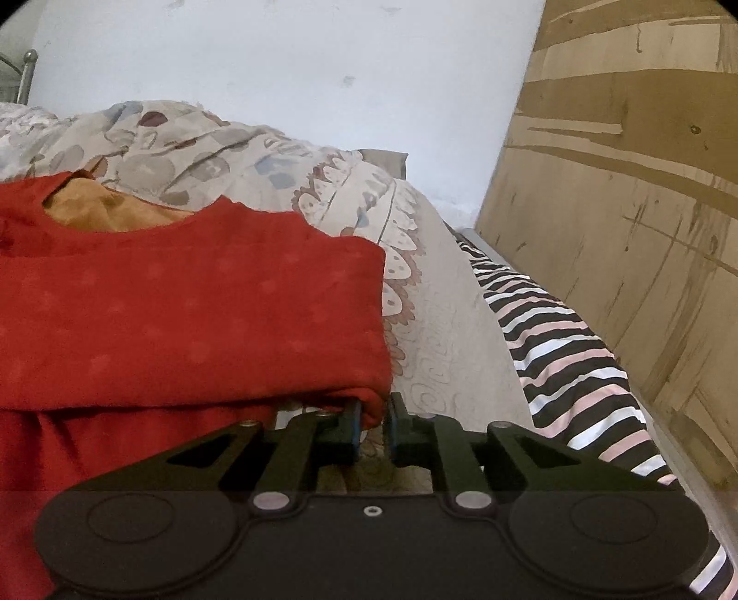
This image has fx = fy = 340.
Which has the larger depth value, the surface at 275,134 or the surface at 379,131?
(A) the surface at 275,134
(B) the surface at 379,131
(B)
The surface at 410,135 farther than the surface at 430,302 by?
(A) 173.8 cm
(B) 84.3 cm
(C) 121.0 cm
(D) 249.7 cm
(B)
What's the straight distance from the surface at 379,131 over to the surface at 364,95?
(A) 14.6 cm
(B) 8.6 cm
(A)
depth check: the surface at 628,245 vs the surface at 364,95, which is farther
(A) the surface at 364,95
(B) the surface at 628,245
(A)
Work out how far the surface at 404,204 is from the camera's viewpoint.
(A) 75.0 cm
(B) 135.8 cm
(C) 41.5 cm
(C)
